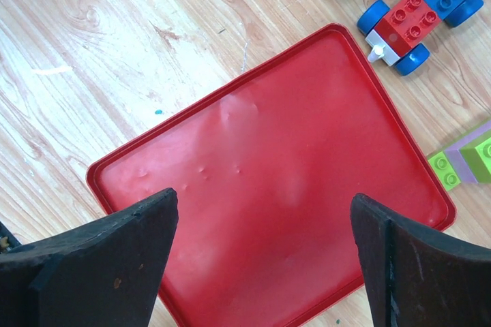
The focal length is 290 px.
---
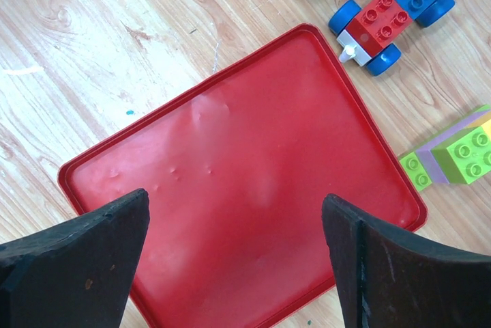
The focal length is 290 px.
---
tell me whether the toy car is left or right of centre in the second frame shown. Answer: right
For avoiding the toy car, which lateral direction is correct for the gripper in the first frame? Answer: left
